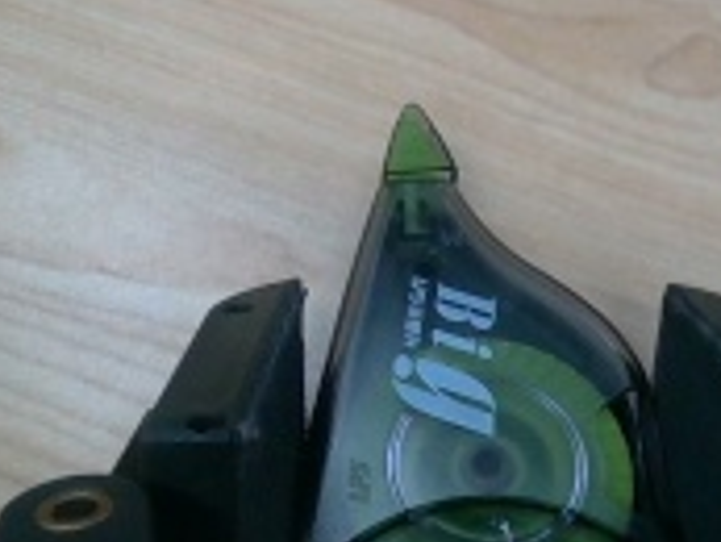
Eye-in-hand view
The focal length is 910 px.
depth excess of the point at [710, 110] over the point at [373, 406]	5.1 centimetres.
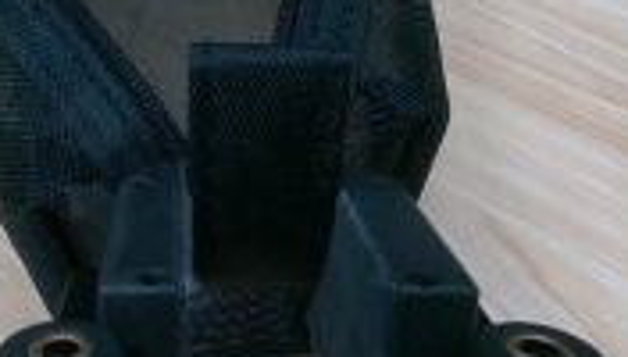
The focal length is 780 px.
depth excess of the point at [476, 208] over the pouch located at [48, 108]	8.6 centimetres.
